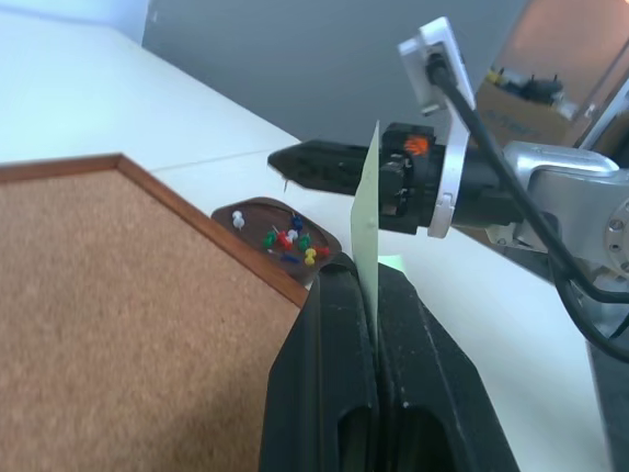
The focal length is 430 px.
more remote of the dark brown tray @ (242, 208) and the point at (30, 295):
the dark brown tray @ (242, 208)
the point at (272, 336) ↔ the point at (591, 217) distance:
18.2 cm
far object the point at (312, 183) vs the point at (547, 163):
the point at (312, 183)
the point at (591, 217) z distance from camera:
22.5 cm
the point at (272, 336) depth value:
23.5 cm
